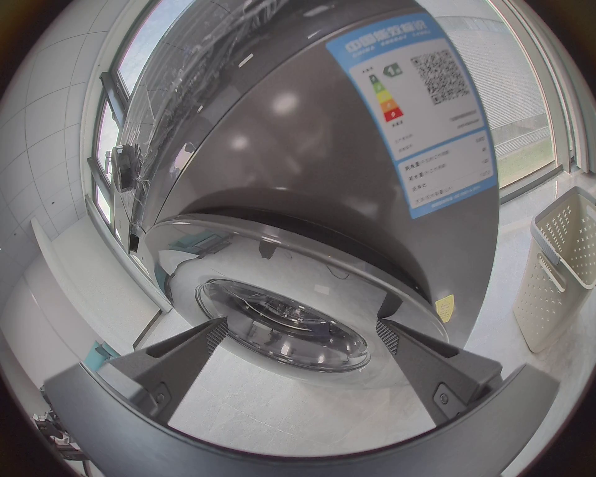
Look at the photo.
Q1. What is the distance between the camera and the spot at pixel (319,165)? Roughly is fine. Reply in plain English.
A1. The estimated depth of the spot at pixel (319,165) from the camera is 8 cm.

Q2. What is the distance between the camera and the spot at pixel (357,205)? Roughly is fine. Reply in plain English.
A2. The estimated depth of the spot at pixel (357,205) from the camera is 9 cm.

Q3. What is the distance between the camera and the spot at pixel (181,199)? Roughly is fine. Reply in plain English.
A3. The estimated depth of the spot at pixel (181,199) from the camera is 12 cm.

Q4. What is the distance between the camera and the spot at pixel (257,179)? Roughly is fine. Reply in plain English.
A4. The estimated depth of the spot at pixel (257,179) from the camera is 10 cm.

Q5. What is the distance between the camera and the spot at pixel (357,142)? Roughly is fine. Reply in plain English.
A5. The estimated depth of the spot at pixel (357,142) from the camera is 7 cm.

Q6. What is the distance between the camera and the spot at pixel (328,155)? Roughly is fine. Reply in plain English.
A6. The estimated depth of the spot at pixel (328,155) from the camera is 8 cm.

